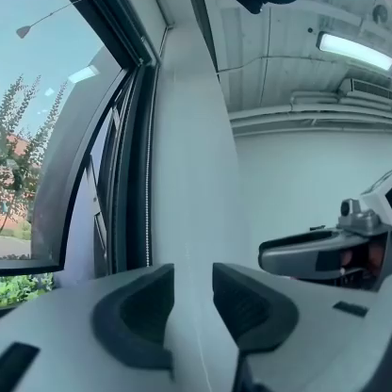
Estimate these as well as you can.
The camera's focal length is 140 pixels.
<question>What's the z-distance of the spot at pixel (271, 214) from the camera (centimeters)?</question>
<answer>169.4 cm</answer>
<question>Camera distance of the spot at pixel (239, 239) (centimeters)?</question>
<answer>28.6 cm</answer>
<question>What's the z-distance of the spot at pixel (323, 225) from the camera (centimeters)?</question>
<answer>148.4 cm</answer>
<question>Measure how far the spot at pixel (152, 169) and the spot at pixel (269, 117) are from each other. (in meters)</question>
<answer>1.902 m</answer>
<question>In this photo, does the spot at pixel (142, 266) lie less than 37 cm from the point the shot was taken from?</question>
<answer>yes</answer>
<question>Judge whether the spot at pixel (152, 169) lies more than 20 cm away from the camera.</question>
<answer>yes</answer>
